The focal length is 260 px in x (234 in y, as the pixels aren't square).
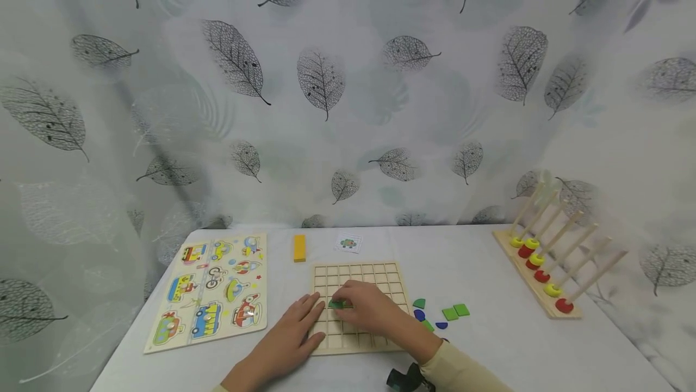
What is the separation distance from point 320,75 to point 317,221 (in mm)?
428

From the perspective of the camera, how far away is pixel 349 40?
0.490 meters

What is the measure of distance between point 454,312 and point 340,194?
0.405 metres

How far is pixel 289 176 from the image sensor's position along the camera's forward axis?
2.227 ft

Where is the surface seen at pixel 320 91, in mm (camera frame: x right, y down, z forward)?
(-54, -245, 541)

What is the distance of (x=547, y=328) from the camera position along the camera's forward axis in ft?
1.741

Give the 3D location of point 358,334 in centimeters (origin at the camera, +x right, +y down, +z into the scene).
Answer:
(2.5, 30.7, 51.4)

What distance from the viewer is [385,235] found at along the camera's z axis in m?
0.753

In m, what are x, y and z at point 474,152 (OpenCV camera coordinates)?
(0.324, -0.123, 0.650)

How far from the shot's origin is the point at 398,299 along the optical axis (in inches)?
22.74

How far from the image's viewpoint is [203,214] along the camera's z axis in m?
0.741

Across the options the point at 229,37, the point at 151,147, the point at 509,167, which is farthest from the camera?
the point at 509,167

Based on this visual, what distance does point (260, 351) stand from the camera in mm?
443

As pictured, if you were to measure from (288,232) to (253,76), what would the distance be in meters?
0.454

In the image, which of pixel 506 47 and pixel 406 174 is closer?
pixel 506 47

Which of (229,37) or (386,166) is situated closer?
(229,37)

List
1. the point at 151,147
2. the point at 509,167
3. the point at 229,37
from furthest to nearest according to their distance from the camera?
1. the point at 509,167
2. the point at 151,147
3. the point at 229,37

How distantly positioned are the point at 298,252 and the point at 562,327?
606 mm

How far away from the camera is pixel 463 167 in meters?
0.683

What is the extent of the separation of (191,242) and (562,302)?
911mm

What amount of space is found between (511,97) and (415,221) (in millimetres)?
421

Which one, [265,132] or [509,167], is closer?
[265,132]

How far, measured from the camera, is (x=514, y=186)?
2.392ft
